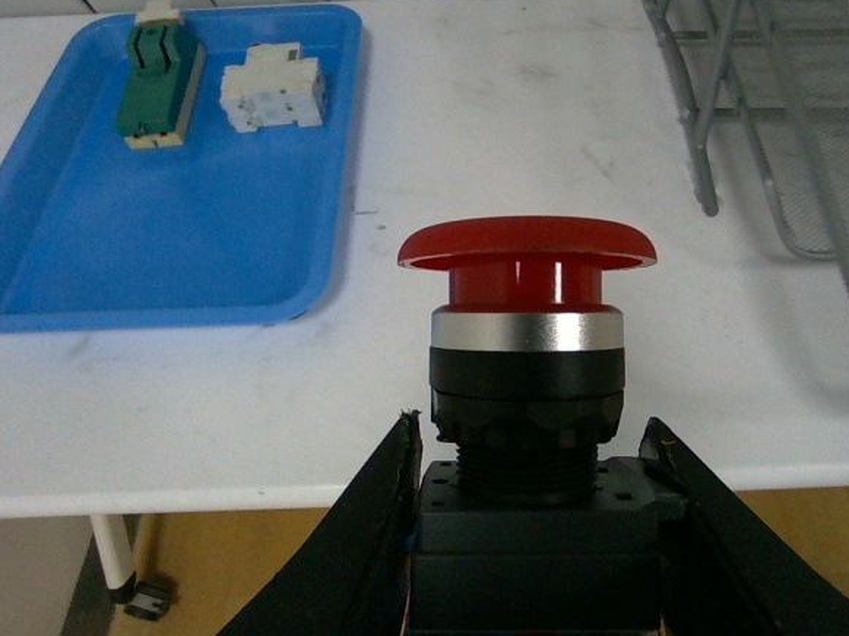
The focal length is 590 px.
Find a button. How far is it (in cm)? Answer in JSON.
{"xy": [526, 358], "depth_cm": 7.6}
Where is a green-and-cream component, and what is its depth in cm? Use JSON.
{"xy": [154, 73], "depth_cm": 51.2}
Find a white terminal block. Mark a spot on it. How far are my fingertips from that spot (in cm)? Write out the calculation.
Where the fingertips would meet: at (518, 416), depth ≈ 10.2 cm
White terminal block: at (273, 88), depth ≈ 48.0 cm
Forward = object depth - fingertip depth = 48.0 - 10.2 = 37.8 cm
Right of the fingertips ≈ -16.9 cm
Down from the fingertips ≈ -19.1 cm
Total distance = √(forward² + right² + down²) = √(37.8² + (-16.9)² + (-19.1)²) = 45.6 cm
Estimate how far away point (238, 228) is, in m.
0.452
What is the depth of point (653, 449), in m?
0.088
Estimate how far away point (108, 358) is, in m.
0.398
